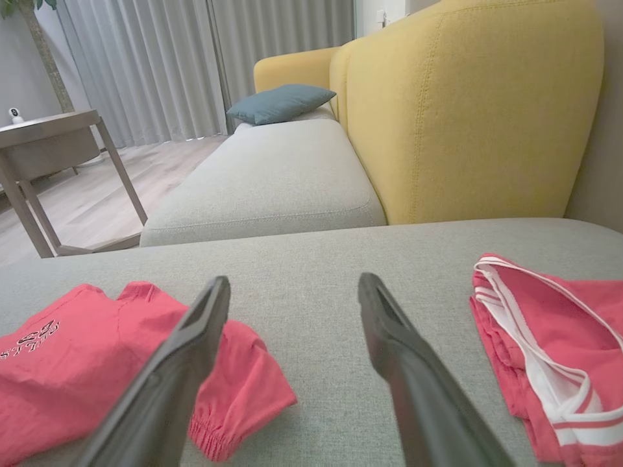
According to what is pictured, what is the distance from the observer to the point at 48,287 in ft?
1.406

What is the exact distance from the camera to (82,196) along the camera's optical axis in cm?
217.5

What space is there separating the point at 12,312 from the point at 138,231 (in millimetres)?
1238

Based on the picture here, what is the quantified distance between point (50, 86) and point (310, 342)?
4.049m

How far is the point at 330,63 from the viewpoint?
8.239ft

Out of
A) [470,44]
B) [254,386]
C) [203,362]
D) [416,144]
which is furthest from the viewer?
[416,144]

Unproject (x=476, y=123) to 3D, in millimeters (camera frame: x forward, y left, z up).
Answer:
(537, -261, 174)

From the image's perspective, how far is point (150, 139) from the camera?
377.8 cm

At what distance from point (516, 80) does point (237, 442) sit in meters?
0.600

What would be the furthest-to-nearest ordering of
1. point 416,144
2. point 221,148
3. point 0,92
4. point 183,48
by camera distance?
point 183,48, point 0,92, point 221,148, point 416,144

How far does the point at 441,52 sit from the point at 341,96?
3.970 ft

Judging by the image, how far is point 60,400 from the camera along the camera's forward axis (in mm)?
212

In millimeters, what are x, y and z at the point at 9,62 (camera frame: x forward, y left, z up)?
(2594, 2606, 1491)

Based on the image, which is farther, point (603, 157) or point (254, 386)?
point (603, 157)

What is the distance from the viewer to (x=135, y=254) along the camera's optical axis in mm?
504

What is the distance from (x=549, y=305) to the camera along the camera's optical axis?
10.82 inches

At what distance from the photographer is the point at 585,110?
0.531m

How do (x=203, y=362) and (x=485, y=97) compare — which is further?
(x=485, y=97)

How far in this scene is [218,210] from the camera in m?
0.707

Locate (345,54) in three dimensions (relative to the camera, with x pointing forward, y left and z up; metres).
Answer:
(1.625, -0.162, 0.868)

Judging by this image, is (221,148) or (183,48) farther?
(183,48)

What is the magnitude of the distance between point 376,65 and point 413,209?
396 mm

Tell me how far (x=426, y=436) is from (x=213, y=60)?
13.070 ft
